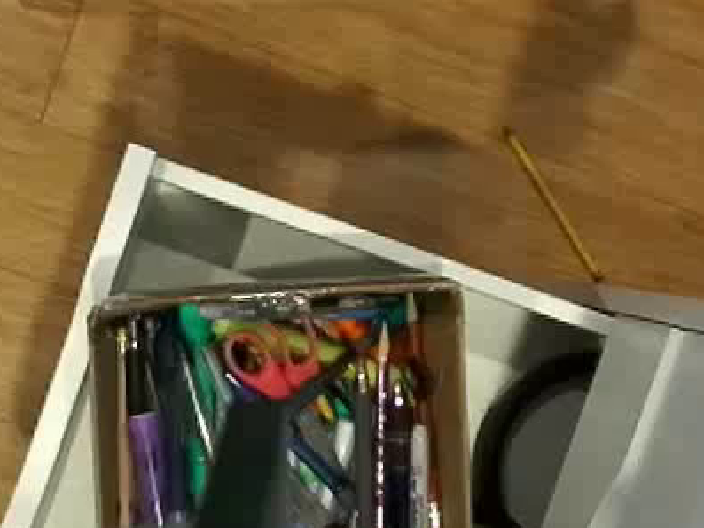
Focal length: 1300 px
### i need the depth for pixel 602,495
Roughly is fine.
0.7 m

### i need the depth for pixel 502,236
Roughly is fine.
1.3 m

### i need the depth for pixel 632,54
Roughly is fine.
1.3 m

### i need the depth for pixel 139,13
Roughly is fine.
1.2 m

### i need the depth for pixel 270,376
Roughly is fine.
0.7 m

### i need the depth for pixel 300,504
Roughly is fine.
0.8 m

